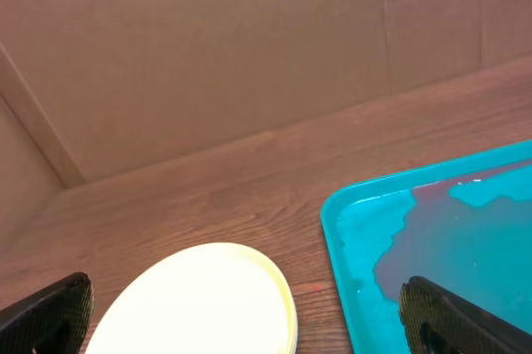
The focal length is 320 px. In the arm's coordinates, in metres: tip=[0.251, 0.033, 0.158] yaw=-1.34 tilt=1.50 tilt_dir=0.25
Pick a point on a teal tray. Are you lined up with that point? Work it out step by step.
Teal tray: pixel (453, 221)
Where the gripper would land if lowered straight down: below the picture
Gap right in the picture ≈ 0.149 m
Gap up in the picture ≈ 0.167 m
Picture right, in the arm's axes = (cos(yaw), sin(yaw)) = (cos(-1.34), sin(-1.34)) = (0.229, -0.973)
Picture up, in the arm's axes = (-sin(yaw), cos(yaw)) = (0.973, 0.229)
Move = gap right × picture right + gap up × picture up = 0.149 × (0.229, -0.973) + 0.167 × (0.973, 0.229) = (0.197, -0.107) m
New position = tip + move = (0.251, 0.033) + (0.197, -0.107) = (0.448, -0.074) m
Distance to move = √(0.197² + (-0.107)²) = 0.224 m
Lined up (within 0.02 m)? 0.224 ≥ 0.02, so no
